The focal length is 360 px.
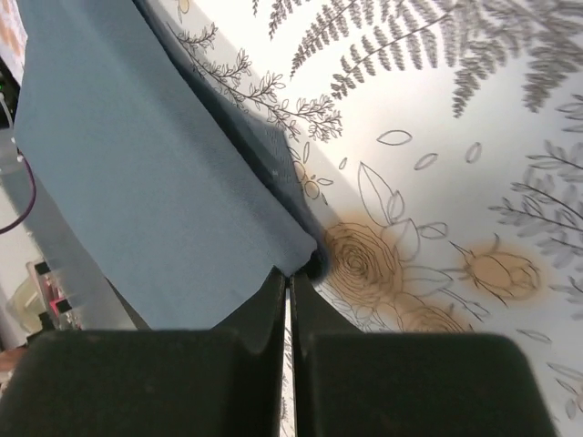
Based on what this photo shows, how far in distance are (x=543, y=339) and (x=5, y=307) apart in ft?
8.47

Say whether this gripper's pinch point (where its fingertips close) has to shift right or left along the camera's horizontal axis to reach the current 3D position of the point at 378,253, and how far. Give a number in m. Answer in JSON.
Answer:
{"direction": "right", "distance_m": 0.036}

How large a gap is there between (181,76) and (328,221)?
117mm

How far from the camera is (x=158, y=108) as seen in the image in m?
0.17

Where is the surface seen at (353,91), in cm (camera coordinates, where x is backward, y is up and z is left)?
(-12.6, 4.6, -2.2)

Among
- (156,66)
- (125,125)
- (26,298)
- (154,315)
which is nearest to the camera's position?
(156,66)

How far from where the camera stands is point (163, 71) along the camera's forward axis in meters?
0.18

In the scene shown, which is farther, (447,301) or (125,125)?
(125,125)

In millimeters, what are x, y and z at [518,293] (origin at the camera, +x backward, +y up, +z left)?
(-111, -22, -71)

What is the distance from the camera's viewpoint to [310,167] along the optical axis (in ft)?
0.50

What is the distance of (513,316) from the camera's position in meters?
0.11

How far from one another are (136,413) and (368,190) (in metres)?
0.12

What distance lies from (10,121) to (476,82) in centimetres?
56.3

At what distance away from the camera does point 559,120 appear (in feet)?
0.29

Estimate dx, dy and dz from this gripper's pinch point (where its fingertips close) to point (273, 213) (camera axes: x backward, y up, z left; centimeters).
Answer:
(-0.6, 2.3, 0.6)

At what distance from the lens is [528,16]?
8.6cm

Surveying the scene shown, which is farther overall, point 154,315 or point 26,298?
point 26,298

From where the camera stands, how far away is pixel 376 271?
0.15 meters

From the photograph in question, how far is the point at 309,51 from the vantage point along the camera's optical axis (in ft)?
0.44

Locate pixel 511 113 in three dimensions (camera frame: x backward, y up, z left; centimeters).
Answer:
(-9.6, 2.9, -5.9)

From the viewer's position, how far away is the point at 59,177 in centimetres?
29.7

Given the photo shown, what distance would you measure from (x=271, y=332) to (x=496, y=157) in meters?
0.08

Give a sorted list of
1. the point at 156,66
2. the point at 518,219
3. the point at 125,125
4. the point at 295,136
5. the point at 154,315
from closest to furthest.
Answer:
the point at 518,219 → the point at 295,136 → the point at 156,66 → the point at 125,125 → the point at 154,315

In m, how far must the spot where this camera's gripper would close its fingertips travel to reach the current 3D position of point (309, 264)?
0.02

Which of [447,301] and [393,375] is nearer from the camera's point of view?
[393,375]

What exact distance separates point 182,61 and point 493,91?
15.4cm

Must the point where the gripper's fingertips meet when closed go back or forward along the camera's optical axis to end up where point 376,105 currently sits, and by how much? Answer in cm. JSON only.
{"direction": "back", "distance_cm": 2.7}
